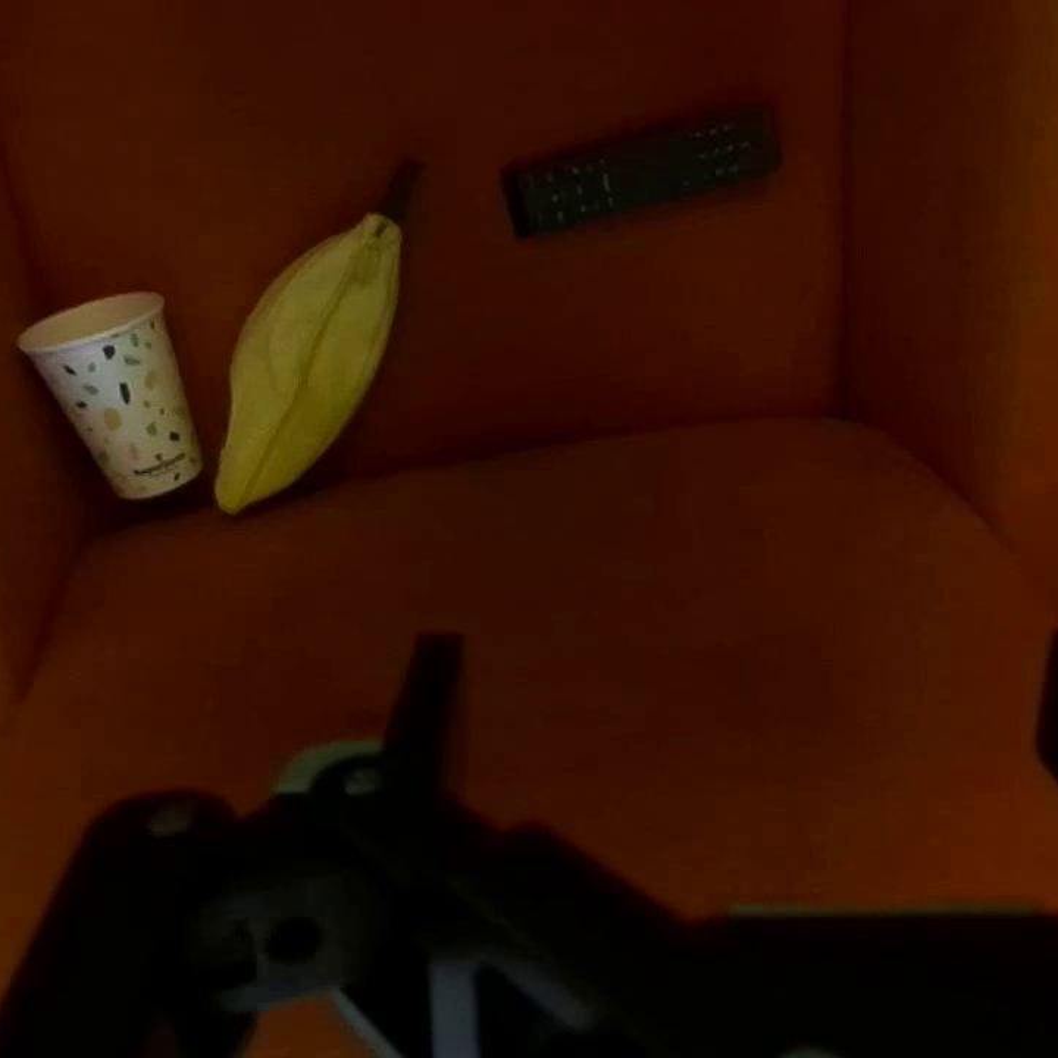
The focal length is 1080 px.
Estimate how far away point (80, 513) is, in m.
0.718
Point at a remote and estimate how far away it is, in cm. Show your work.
Position in the image: (642, 171)
Edge pixels: (509, 204), (775, 136)
Size in pixels = √((775 - 509)² + (204 - 136)²) = 275 px
True size ≈ 18.2 cm
Depth = focal length × true size / size in pixels = 1080 × 18.2 / 275 = 71.5 cm
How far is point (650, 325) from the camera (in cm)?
76.7
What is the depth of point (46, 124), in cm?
66.9
